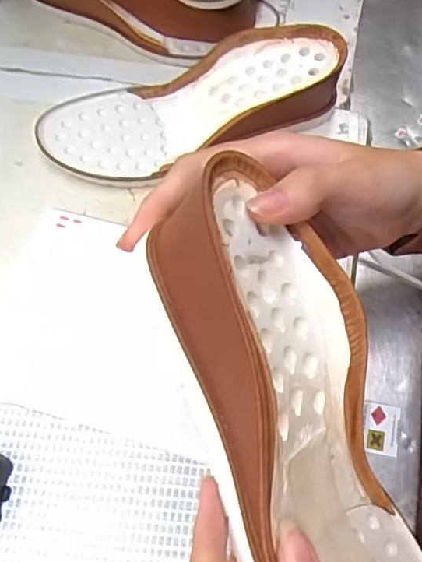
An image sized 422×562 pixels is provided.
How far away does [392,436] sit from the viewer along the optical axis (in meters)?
0.368

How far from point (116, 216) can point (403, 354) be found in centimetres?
25.3

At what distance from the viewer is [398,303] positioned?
40.9 cm

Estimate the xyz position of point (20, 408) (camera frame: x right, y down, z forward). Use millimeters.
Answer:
(-129, 90, 390)

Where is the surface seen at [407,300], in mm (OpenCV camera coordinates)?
(161, 17, 409)

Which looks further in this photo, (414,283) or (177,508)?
(414,283)

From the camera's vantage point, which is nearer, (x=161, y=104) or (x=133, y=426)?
(x=133, y=426)

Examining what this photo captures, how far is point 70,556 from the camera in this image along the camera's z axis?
13.68 inches

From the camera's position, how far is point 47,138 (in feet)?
1.521

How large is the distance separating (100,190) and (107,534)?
0.850 ft

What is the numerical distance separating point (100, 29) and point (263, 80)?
0.194m

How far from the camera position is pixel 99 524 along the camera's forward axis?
35.2cm

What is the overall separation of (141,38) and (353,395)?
403 mm

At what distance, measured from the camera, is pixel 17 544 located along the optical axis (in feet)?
1.169

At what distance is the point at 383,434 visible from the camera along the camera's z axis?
369mm

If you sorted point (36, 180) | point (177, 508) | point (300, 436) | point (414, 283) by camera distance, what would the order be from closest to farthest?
1. point (300, 436)
2. point (177, 508)
3. point (414, 283)
4. point (36, 180)

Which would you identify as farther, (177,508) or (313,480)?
(177,508)

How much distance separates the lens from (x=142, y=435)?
36.9 centimetres

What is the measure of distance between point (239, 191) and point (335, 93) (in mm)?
267

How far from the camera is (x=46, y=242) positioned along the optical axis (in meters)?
0.438

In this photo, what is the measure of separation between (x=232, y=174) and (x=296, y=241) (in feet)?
0.135

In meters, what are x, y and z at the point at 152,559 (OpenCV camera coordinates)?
(-0.035, 0.177, 0.339)

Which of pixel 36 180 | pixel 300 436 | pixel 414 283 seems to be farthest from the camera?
pixel 36 180
